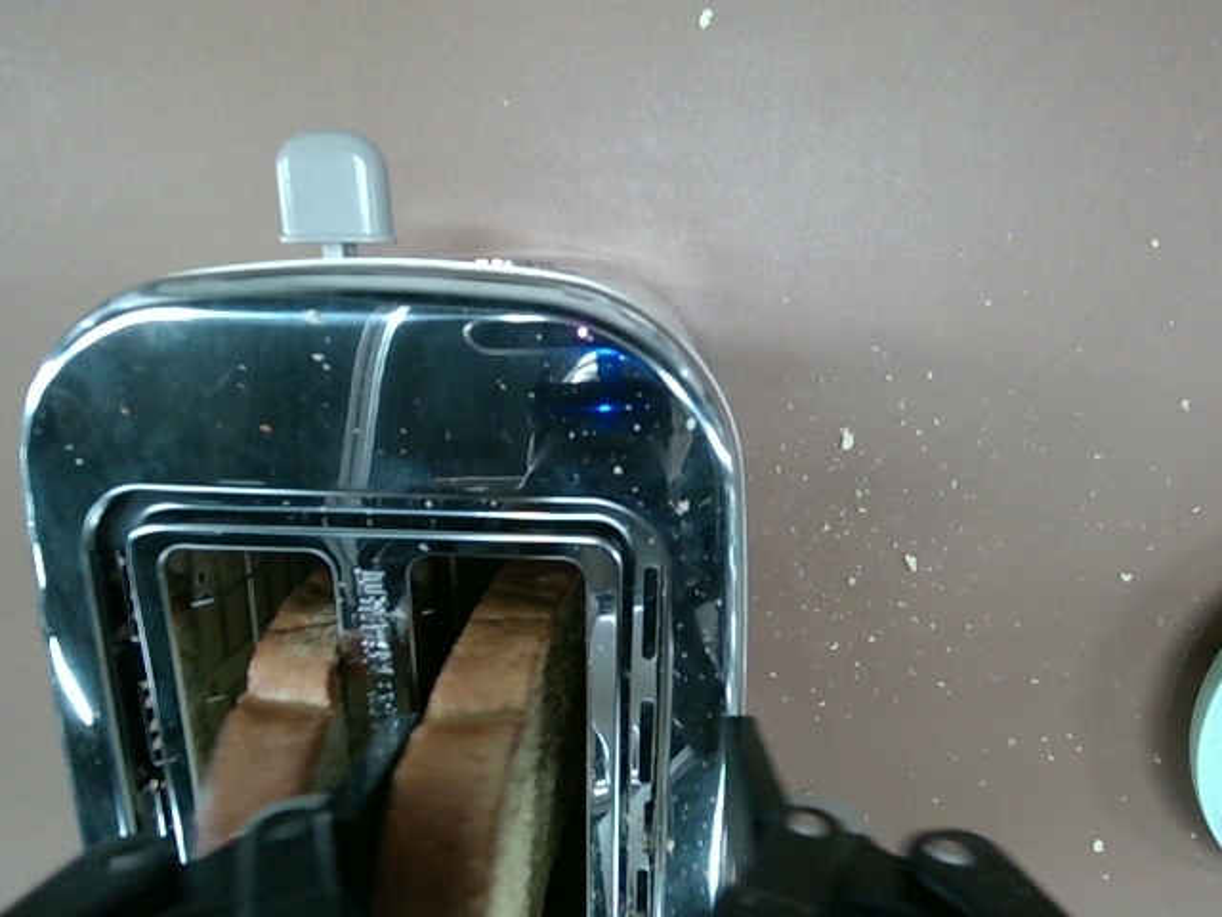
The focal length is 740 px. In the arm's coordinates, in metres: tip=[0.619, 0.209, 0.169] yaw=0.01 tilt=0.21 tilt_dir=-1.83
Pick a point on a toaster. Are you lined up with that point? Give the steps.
Toaster: pixel (382, 421)
Going straight down, the gripper lands at: (570, 746)
Error right in the image ≈ -0.032 m
Error up in the image ≈ 0.075 m
Image right, in the arm's axes = (cos(yaw), sin(yaw)) = (cos(0.01), sin(0.01)) = (1.000, 0.010)
Image up, in the arm's axes = (-sin(yaw), cos(yaw)) = (-0.010, 1.000)
Move = error right * image right + error up * image up = -0.032 * (1.000, 0.010) + 0.075 * (-0.010, 1.000) = (-0.033, 0.075) m
New position = tip + move = (0.619, 0.209) + (-0.033, 0.075) = (0.586, 0.284) m
Distance to move = sqrt((-0.033)^2 + 0.075^2) = 0.082 m
Lined up (within 0.02 m)? 0.082 >= 0.02, so no
